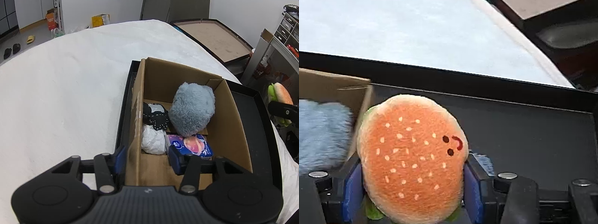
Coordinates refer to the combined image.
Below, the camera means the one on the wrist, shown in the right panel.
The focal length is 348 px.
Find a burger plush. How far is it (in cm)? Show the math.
Position in the image: (412, 165)
Opposite edges: (361, 161), (465, 161)
Size in pixels = 465 − 361 = 104 px
True size ≈ 3.7 cm
Depth = focal length × true size / size in pixels = 348 × 3.7 / 104 = 12.4 cm
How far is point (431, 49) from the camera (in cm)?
43.5
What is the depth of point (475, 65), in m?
0.42
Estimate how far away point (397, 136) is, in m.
0.12
